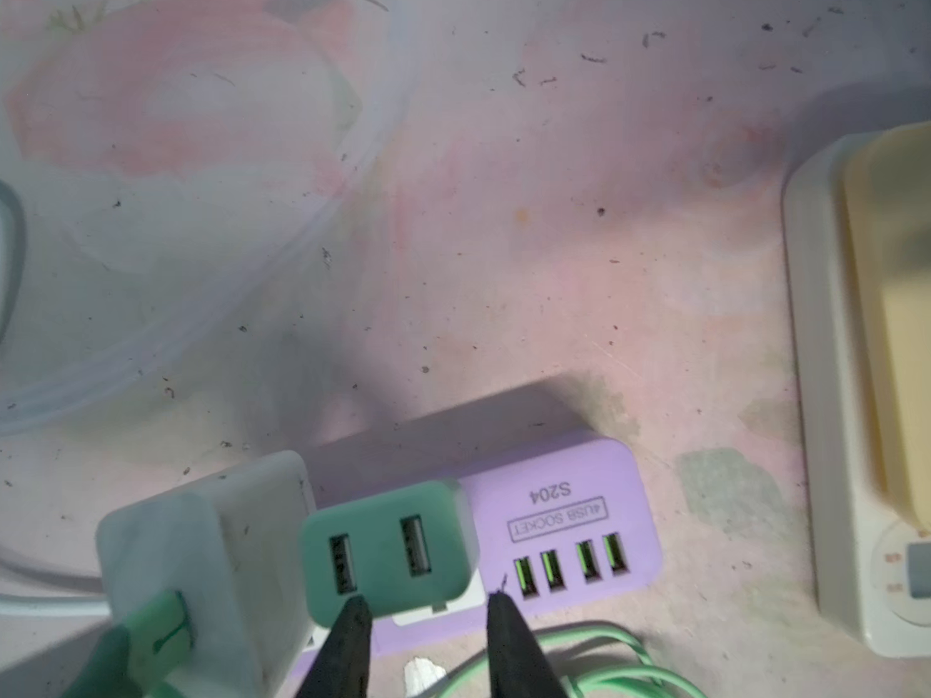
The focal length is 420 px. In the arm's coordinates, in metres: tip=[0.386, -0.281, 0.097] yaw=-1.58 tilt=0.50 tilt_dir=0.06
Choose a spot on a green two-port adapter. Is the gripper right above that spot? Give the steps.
Green two-port adapter: pixel (387, 551)
Where the gripper would land: (430, 582)
Offset right in the picture ~ -0.010 m
Offset up in the picture ~ 0.006 m
Picture right, in the arm's axes = (cos(yaw), sin(yaw)) = (cos(-1.58), sin(-1.58)) = (-0.009, -1.000)
Picture up, in the arm's axes = (-sin(yaw), cos(yaw)) = (1.000, -0.009)
Move = offset right * picture right + offset up * picture up = -0.010 * (-0.009, -1.000) + 0.006 * (1.000, -0.009) = (0.006, 0.010) m
New position = tip + move = (0.386, -0.281) + (0.006, 0.010) = (0.392, -0.271) m
Length of the move = sqrt(0.006**2 + 0.010**2) = 0.012 m
Lined up (within 0.02 m)? 0.012 < 0.02, so yes
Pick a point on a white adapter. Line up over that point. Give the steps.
White adapter: pixel (212, 565)
Where the gripper would land: (430, 582)
Offset right in the picture ~ -0.049 m
Offset up in the picture ~ 0.008 m
Picture right, in the arm's axes = (cos(yaw), sin(yaw)) = (cos(-1.58), sin(-1.58)) = (-0.009, -1.000)
Picture up, in the arm's axes = (-sin(yaw), cos(yaw)) = (1.000, -0.009)
Move = offset right * picture right + offset up * picture up = -0.049 * (-0.009, -1.000) + 0.008 * (1.000, -0.009) = (0.008, 0.049) m
New position = tip + move = (0.386, -0.281) + (0.008, 0.049) = (0.394, -0.232) m
Length of the move = sqrt(0.008**2 + 0.049**2) = 0.050 m
Lined up to begin with (within 0.02 m)? 0.050 >= 0.02, so no
